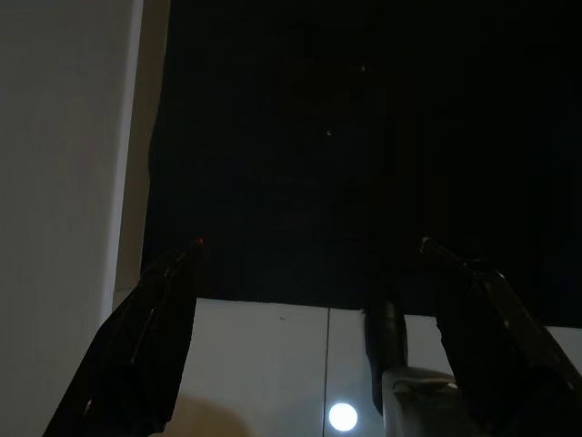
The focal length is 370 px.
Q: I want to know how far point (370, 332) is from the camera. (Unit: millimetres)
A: I'd say 634 millimetres.
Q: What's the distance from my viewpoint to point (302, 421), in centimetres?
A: About 62.5 centimetres.
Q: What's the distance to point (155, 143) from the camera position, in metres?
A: Estimated at 0.696 metres.
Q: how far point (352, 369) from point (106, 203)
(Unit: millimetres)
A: My estimate is 548 millimetres.
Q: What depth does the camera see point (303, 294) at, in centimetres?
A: I'd say 66.4 centimetres.
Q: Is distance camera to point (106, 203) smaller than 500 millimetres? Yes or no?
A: no
